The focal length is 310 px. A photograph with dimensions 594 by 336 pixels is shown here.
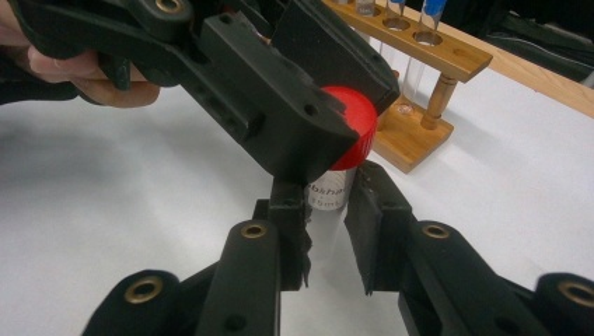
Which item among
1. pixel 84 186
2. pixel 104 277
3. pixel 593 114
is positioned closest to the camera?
pixel 104 277

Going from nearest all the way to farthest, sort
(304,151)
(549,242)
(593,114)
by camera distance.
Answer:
(304,151) < (549,242) < (593,114)

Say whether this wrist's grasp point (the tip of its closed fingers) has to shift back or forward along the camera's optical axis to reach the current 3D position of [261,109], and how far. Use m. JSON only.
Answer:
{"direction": "back", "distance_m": 0.030}

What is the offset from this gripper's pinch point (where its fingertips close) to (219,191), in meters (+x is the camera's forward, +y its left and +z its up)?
(0.131, 0.070, -0.012)

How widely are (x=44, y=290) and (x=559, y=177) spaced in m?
0.398

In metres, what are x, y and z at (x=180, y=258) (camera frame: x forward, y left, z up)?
(0.208, 0.080, -0.062)

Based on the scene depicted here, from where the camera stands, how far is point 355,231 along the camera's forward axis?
94 millimetres

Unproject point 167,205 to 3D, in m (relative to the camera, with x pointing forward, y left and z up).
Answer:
(0.234, 0.099, -0.029)

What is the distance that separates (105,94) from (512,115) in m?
0.353

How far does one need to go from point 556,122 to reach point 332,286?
0.941 ft

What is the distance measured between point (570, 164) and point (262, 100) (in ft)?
1.030

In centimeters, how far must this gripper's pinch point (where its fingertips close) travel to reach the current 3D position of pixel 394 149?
16.3

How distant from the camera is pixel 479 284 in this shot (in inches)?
1.99

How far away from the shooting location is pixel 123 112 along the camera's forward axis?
0.986 ft

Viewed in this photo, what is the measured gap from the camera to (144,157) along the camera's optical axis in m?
0.264

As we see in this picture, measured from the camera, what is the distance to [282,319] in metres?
0.183

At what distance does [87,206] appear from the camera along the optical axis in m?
0.232

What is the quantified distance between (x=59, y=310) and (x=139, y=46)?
0.603 ft

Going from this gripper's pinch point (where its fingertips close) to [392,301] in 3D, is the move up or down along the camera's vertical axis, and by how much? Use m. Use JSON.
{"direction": "down", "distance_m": 0.079}

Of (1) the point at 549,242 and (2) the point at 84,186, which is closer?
(1) the point at 549,242

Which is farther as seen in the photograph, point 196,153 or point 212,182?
point 196,153

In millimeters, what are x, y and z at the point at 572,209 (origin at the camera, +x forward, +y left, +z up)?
(239, -218, -33)

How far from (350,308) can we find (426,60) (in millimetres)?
183

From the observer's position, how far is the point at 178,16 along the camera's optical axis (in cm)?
8.7

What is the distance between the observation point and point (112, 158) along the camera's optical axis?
0.263 meters

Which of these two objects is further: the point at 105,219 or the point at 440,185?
the point at 440,185

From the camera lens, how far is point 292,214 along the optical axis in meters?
0.071
